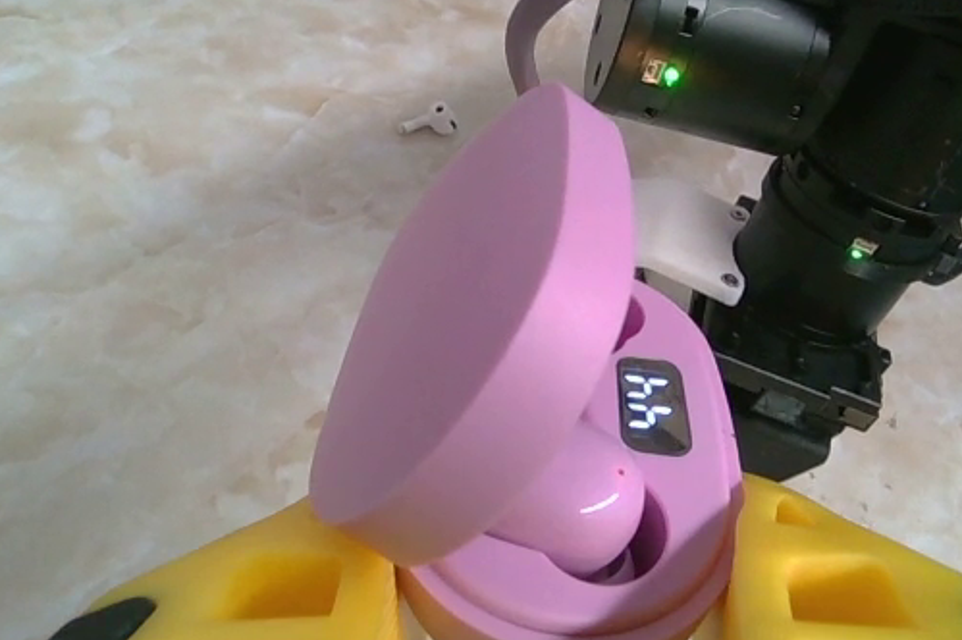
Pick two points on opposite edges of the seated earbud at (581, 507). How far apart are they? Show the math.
Physical size ≈ 1.3 cm
Opposite edges: (544, 552), (627, 453)
Size in the image = √((627 − 544)² + (552 − 453)²) = 129 px
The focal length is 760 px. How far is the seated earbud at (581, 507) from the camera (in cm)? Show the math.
Distance from the camera = focal length × physical size / size in the image = 760 × 1.3 / 129 = 7.7 cm
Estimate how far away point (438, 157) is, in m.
0.421
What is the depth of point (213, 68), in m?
0.425
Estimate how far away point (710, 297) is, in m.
0.261
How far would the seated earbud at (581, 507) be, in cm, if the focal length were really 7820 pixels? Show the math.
Distance from the camera = focal length × physical size / size in the image = 7820 × 1.3 / 129 = 78.8 cm
